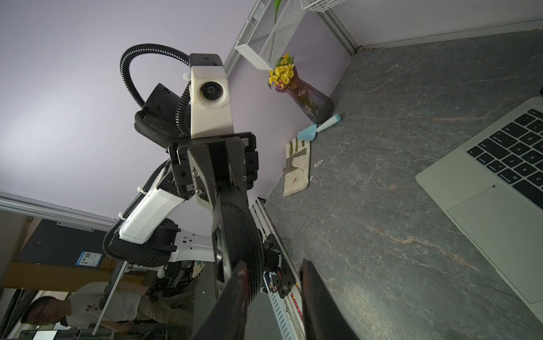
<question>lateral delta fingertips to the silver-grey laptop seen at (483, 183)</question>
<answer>35.5 cm to the right</answer>
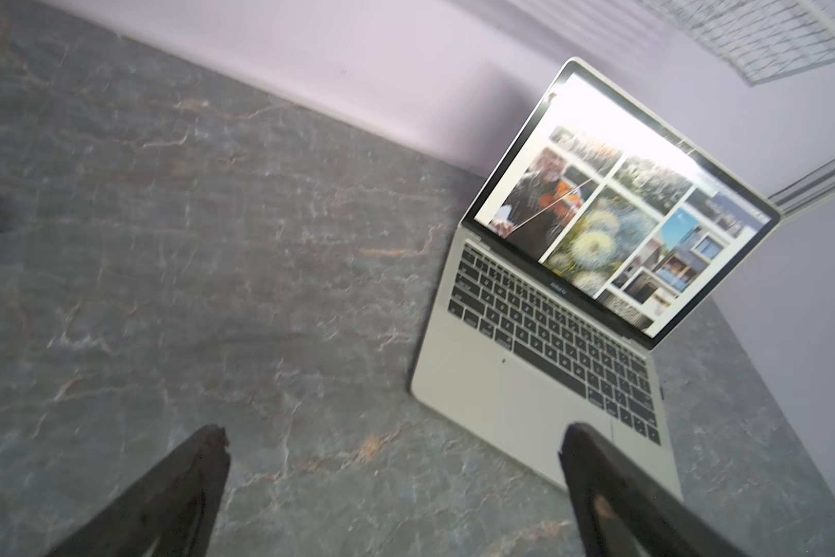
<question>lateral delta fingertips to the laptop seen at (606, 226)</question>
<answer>26.2 cm to the right</answer>
